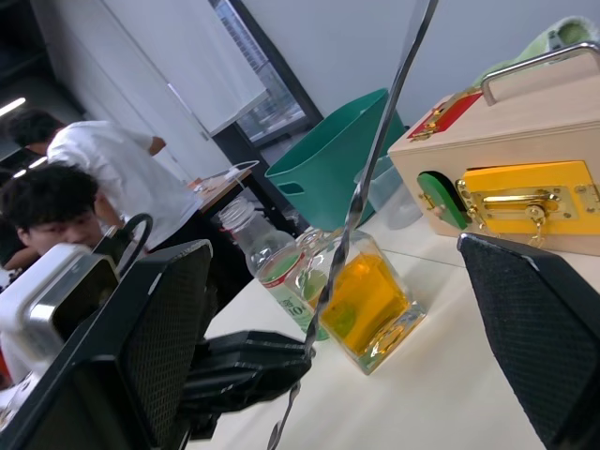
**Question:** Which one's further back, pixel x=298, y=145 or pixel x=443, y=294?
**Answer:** pixel x=298, y=145

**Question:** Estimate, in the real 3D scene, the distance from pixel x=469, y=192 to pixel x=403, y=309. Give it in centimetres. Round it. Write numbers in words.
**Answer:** fourteen centimetres

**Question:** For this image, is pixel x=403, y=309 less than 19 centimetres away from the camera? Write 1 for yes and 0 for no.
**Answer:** 0

